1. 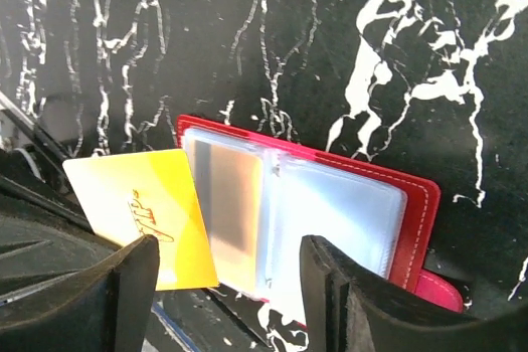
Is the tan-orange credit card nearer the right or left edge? left
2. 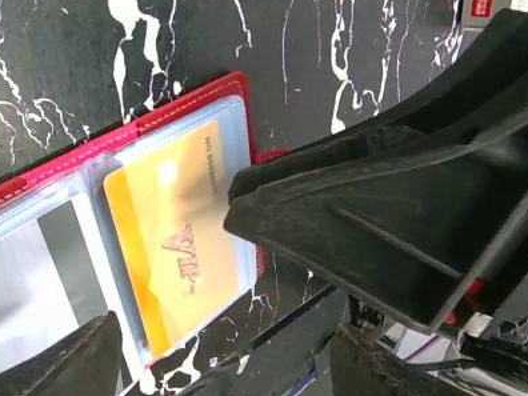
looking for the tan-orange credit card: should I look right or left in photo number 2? left
